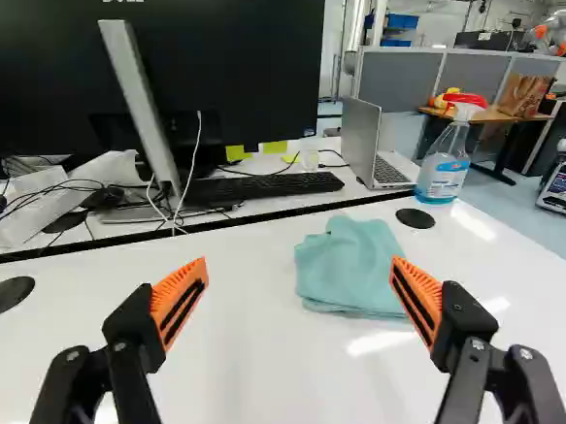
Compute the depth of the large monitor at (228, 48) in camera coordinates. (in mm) 506
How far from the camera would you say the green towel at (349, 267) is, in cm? 38.3
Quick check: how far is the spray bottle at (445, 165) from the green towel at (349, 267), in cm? 39.8
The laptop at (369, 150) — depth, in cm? 64.2
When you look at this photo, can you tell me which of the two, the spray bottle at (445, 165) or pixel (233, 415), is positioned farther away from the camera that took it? spray bottle at (445, 165)
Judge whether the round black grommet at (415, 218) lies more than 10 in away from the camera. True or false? True
